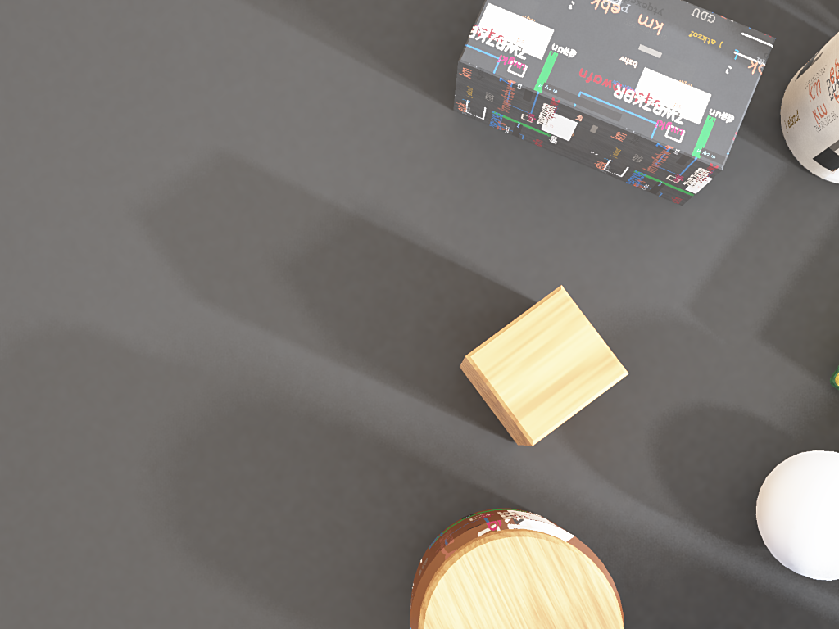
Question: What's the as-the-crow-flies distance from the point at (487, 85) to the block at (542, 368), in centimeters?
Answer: 12.8

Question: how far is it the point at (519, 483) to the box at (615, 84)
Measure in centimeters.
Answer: 18.9

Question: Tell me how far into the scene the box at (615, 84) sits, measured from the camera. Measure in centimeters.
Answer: 47.7

